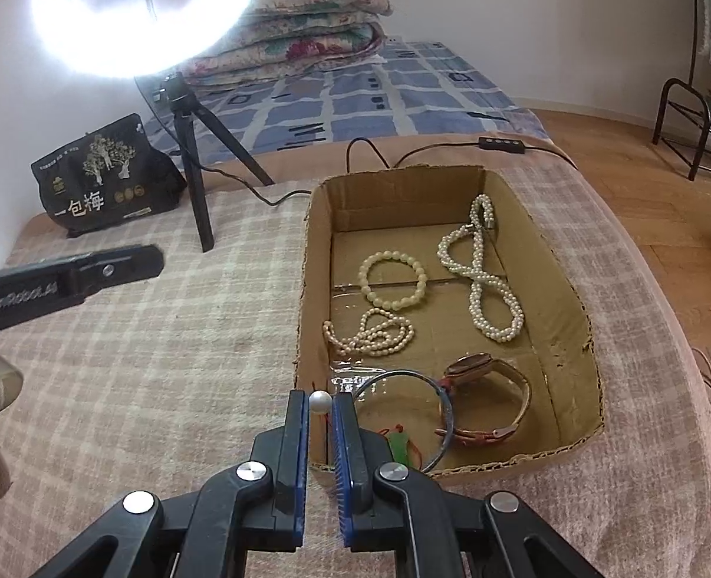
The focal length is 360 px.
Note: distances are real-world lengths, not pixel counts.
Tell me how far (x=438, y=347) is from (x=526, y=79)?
163.8cm

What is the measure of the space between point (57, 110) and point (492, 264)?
0.926 metres

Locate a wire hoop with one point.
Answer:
[429, 397]

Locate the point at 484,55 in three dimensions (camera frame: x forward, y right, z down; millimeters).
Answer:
(1269, 590, -1010)

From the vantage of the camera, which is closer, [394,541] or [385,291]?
[394,541]

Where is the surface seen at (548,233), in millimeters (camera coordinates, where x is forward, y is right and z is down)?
(334, 200, -58)

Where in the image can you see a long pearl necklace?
(482, 273)

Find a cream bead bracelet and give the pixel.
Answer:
(394,279)

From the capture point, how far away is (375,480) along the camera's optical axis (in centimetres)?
7.5

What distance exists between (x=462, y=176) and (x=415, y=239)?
0.077 meters

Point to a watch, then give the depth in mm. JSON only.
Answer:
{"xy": [494, 397], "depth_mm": 222}

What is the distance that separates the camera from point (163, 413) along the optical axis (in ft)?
0.792

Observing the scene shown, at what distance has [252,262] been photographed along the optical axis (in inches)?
13.77

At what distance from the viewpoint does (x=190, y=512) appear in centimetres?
6.1

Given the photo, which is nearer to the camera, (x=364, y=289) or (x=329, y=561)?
(x=329, y=561)

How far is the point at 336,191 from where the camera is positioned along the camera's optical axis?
331 mm

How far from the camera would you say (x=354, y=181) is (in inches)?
12.88

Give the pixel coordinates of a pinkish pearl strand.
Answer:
(370, 335)

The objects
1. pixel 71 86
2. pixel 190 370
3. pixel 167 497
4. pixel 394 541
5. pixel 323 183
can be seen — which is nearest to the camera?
pixel 394 541

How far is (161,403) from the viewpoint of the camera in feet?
0.815

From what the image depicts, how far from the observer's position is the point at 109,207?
42.7cm

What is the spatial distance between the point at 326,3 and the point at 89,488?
1089 millimetres
